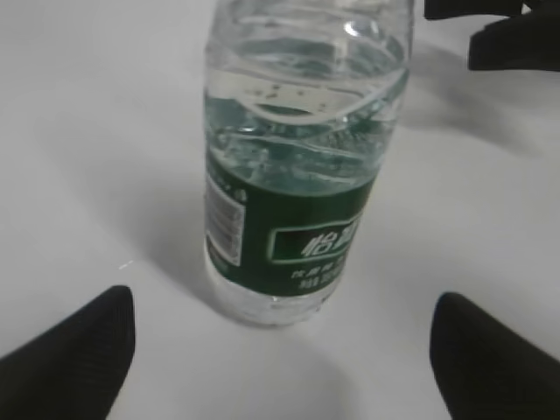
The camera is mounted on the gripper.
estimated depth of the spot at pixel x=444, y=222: 0.235 metres
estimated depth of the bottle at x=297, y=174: 0.125 metres
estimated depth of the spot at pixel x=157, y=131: 0.268 metres
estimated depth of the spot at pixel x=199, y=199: 0.228 metres
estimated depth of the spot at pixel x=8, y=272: 0.185 metres
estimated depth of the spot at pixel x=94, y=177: 0.233 metres
